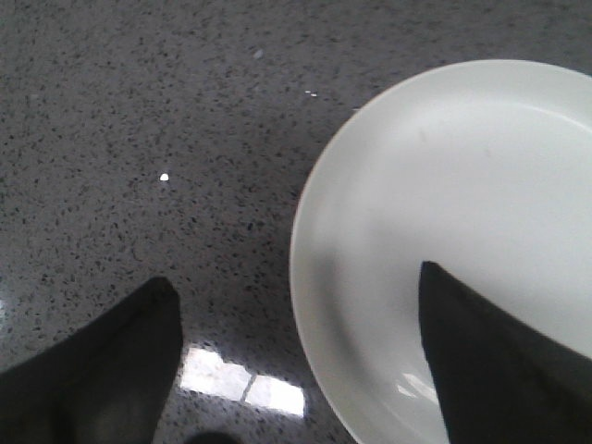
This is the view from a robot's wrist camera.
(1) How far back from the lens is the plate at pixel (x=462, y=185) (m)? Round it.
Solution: Maybe 0.21 meters.
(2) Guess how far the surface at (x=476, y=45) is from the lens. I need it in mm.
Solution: Somewhere near 229 millimeters.
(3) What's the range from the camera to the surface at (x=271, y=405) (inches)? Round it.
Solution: Approximately 8 inches.
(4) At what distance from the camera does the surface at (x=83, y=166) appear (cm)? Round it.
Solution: Its depth is about 23 centimeters.
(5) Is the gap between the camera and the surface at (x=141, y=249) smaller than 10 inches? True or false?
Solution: true
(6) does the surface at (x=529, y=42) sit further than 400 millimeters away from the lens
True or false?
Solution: false
